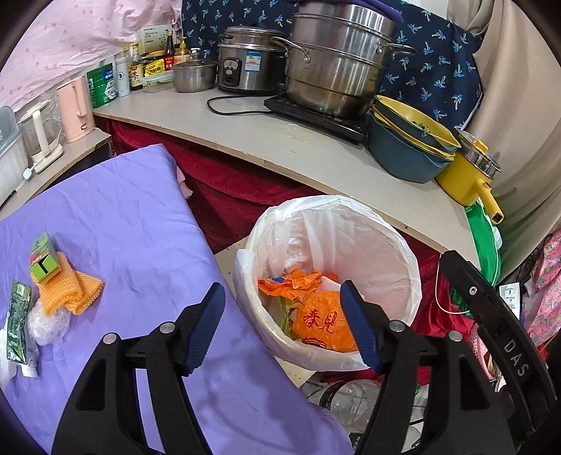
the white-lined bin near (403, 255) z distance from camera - 29.4 centimeters
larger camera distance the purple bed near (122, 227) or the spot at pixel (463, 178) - The spot at pixel (463, 178)
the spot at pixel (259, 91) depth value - 63.8 centimeters
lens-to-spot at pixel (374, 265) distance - 35.6 centimeters
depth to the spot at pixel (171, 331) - 6.9 centimeters
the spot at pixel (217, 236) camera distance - 76.1 centimeters
